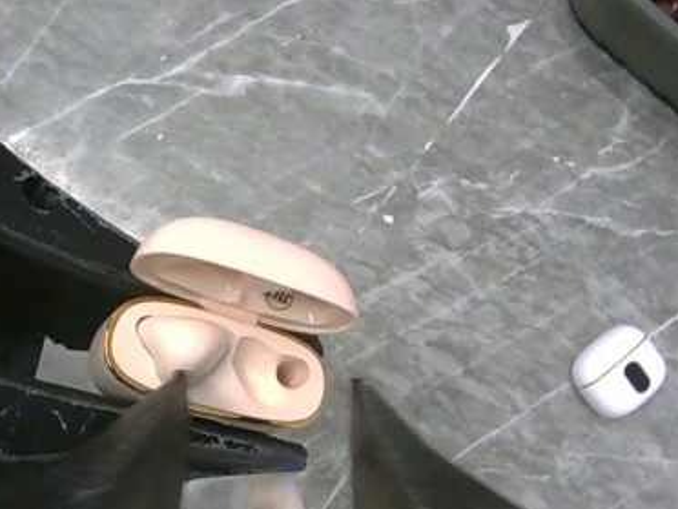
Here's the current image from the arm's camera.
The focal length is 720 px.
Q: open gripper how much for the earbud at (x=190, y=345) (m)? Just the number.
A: 0.012
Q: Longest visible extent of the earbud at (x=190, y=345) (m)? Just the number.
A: 0.018
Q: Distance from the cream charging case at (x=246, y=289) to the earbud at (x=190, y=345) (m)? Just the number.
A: 0.020
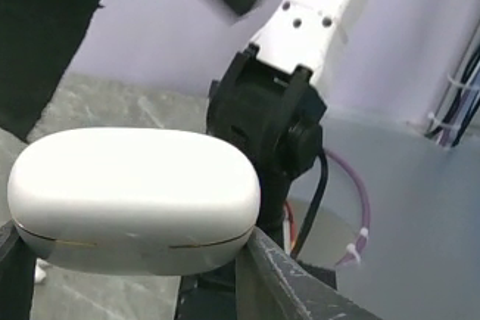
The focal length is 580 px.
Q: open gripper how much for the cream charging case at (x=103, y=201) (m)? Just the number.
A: 0.034
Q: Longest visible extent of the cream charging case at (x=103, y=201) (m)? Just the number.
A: 0.053
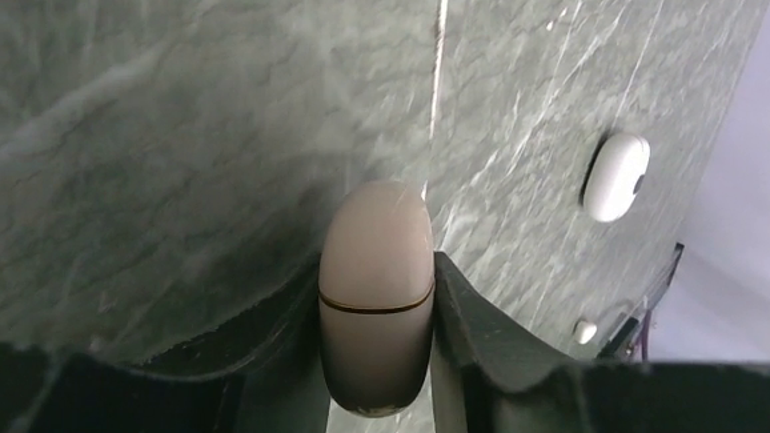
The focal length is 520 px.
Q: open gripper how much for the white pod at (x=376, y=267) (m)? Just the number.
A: 0.021
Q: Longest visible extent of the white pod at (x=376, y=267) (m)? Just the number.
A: 0.046
